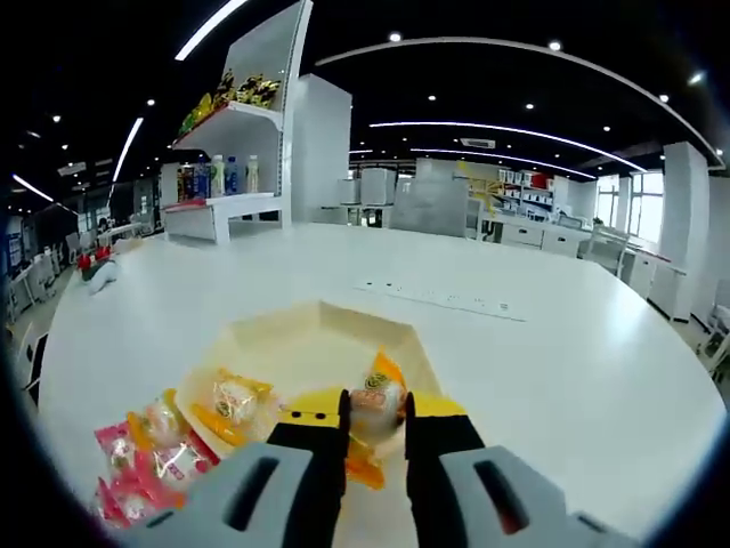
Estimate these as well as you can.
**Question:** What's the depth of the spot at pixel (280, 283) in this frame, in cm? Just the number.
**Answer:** 41.3

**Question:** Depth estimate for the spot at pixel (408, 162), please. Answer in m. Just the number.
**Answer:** 4.949

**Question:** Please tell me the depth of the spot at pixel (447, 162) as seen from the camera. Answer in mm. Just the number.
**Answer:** 4745

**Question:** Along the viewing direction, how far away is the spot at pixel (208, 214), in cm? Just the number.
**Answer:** 69.6

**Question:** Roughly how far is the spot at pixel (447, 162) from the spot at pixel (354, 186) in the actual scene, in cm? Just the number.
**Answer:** 329.7

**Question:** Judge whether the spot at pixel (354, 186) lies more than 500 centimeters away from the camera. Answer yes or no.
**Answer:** No.

